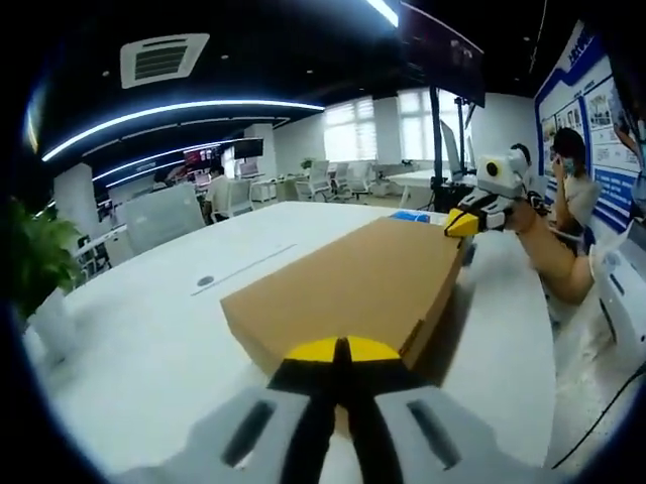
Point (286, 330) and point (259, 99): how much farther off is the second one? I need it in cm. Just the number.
321.3
